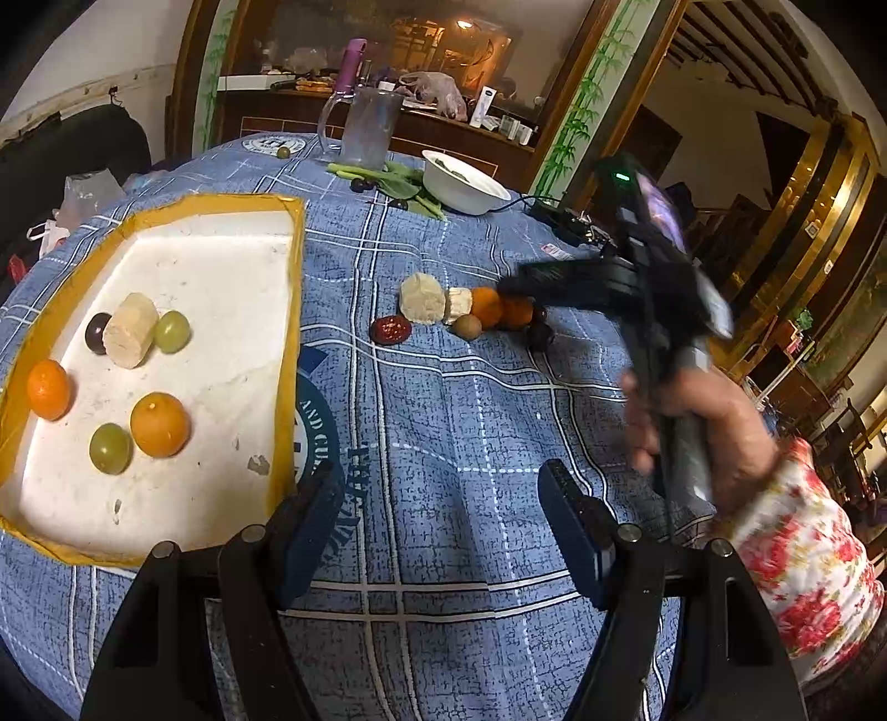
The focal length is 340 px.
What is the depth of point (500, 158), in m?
1.030
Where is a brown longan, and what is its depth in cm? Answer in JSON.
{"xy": [469, 325], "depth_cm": 25.7}
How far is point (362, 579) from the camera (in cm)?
13.1
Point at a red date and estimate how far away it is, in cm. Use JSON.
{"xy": [391, 330], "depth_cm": 22.9}
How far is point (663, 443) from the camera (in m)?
0.162
